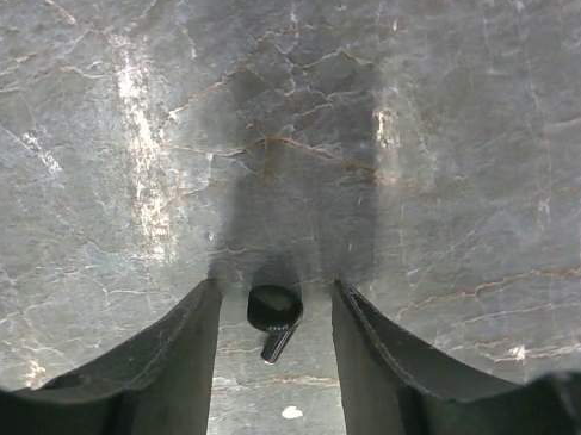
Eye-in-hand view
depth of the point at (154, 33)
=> approximately 121 mm
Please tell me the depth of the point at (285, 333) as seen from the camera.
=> approximately 155 mm
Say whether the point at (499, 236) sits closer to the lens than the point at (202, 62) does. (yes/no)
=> no
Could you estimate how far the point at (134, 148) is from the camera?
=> approximately 133 mm
